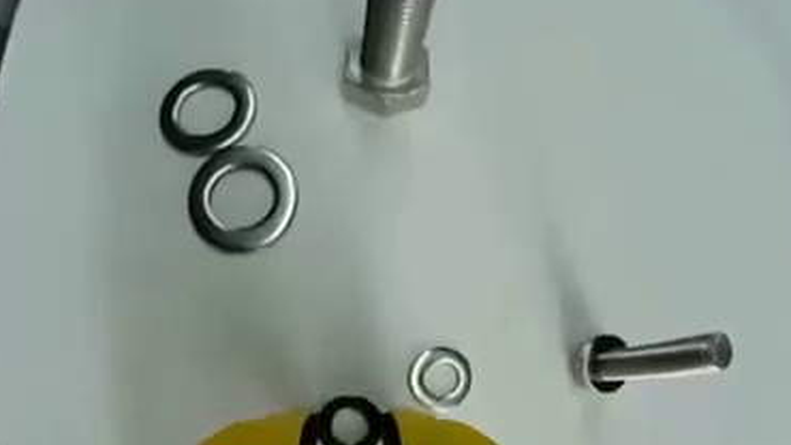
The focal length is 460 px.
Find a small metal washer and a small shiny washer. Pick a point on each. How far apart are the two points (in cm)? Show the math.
Small metal washer: at (240, 159), depth ~ 14.9 cm
Small shiny washer: at (435, 358), depth ~ 12.8 cm
Gap in the image plane ~ 8.6 cm
Depth gap = 14.9 - 12.8 = 2.1 cm
Straight-line distance = sqrt(gap in the image plane**2 + depth gap**2) = sqrt(8.6**2 + 2.1**2) = 8.9 cm
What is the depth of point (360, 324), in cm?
13.2
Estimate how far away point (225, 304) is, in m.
0.133
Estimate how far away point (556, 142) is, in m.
0.153
